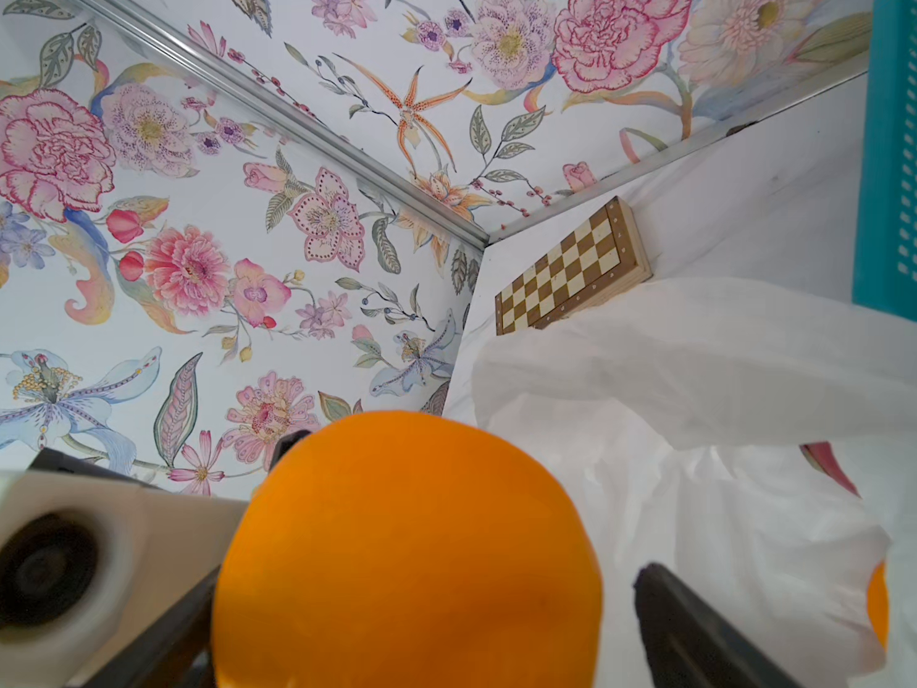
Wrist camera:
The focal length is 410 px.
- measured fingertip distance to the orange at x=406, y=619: 2 cm
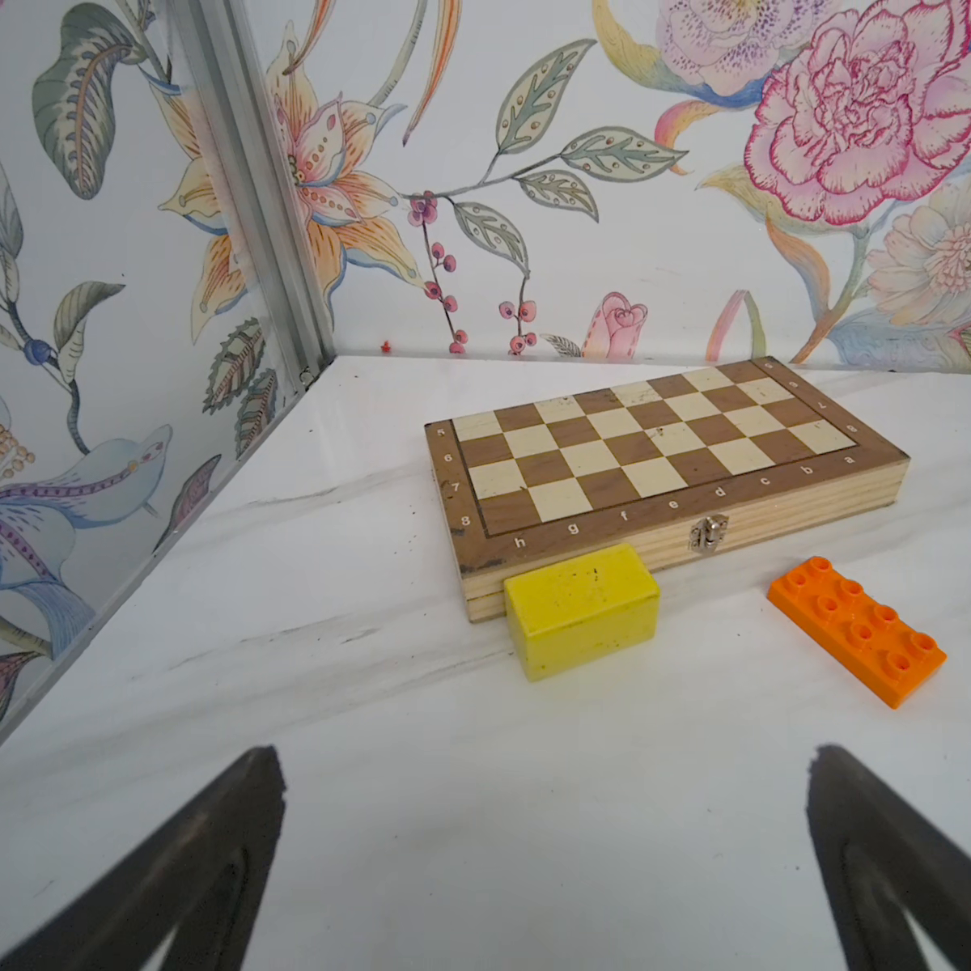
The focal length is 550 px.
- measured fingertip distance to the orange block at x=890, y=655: 18 cm
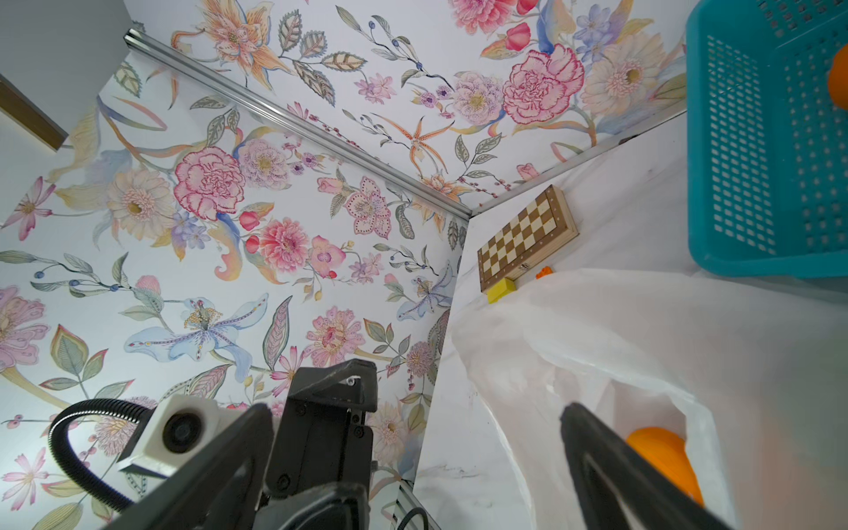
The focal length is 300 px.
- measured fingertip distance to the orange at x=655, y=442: 36 cm
